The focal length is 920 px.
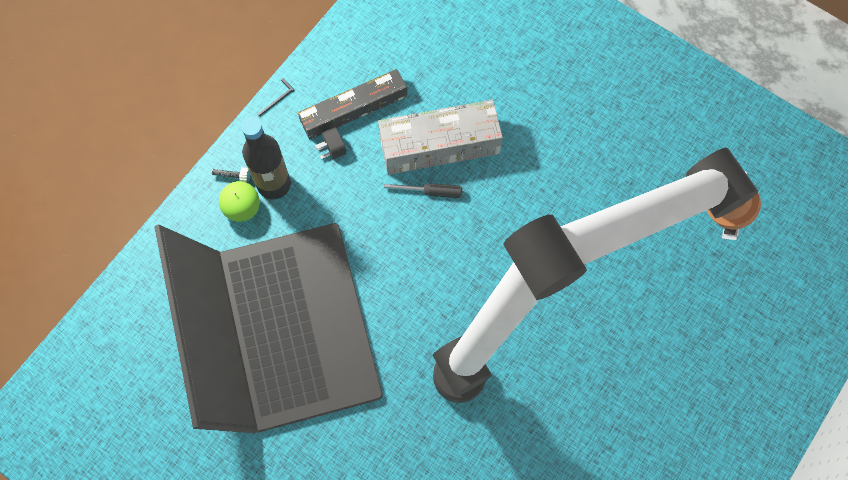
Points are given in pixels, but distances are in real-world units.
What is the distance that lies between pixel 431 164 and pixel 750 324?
1.966ft

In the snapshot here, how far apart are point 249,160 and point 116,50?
1.231 metres

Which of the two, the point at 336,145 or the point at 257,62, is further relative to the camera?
the point at 257,62

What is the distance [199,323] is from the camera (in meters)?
1.391

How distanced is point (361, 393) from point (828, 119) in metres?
0.949

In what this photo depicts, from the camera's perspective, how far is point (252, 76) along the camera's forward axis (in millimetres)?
2464

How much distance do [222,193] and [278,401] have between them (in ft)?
1.174

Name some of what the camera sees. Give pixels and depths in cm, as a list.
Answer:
- bottle (264,160): 145.2 cm
- screwdriver (432,189): 158.1 cm

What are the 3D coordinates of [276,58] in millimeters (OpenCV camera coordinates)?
(-397, -488, 2482)

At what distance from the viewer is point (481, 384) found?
1461mm

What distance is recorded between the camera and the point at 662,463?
4.786 feet

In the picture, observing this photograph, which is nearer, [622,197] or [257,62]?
[622,197]

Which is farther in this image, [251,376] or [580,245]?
[251,376]

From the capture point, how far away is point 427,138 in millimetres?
1557

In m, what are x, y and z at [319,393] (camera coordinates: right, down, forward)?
(-0.167, 0.246, 1.477)

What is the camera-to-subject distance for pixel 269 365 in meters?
1.491

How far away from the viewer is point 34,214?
233.6cm

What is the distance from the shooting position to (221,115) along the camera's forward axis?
95.55 inches
